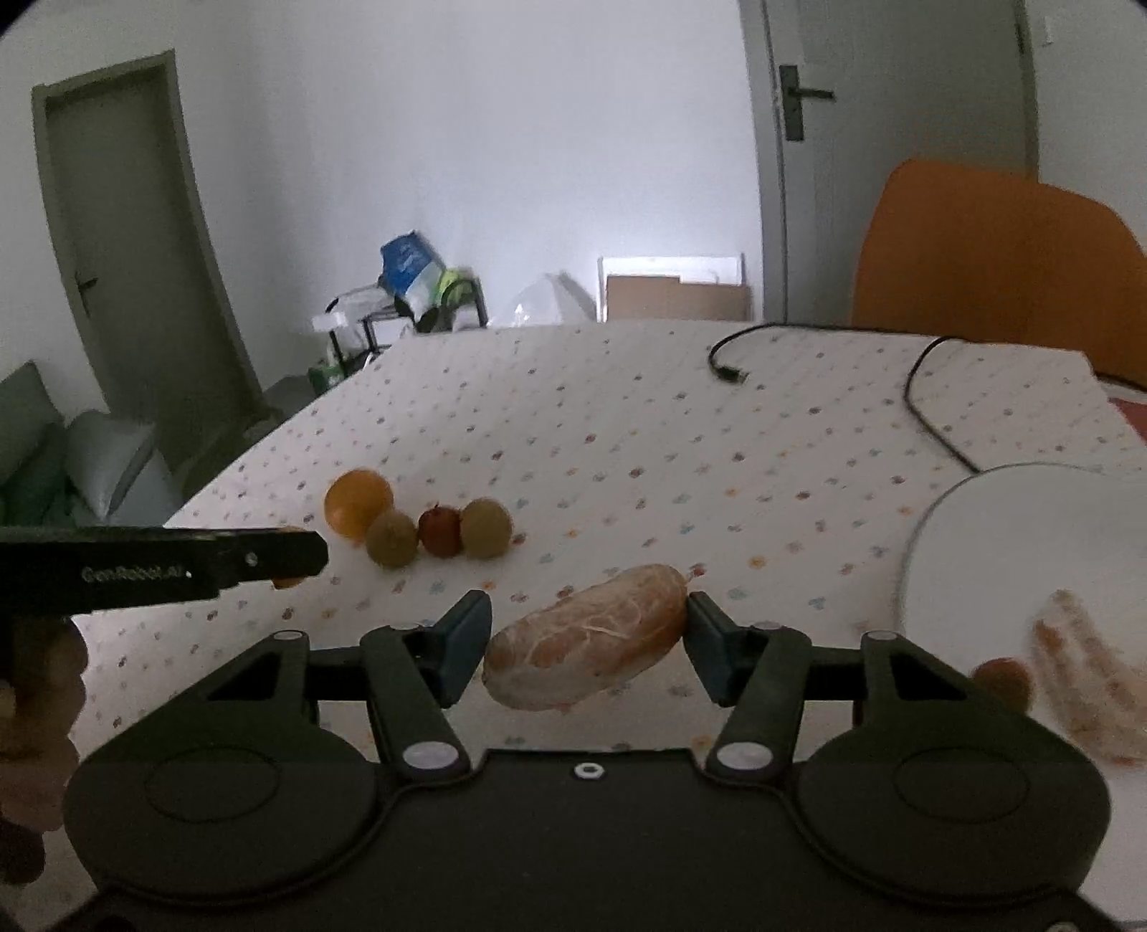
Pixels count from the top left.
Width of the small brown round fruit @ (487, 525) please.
It's about 2.4 cm across.

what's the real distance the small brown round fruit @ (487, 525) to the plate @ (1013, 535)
About 23.4 cm apart.

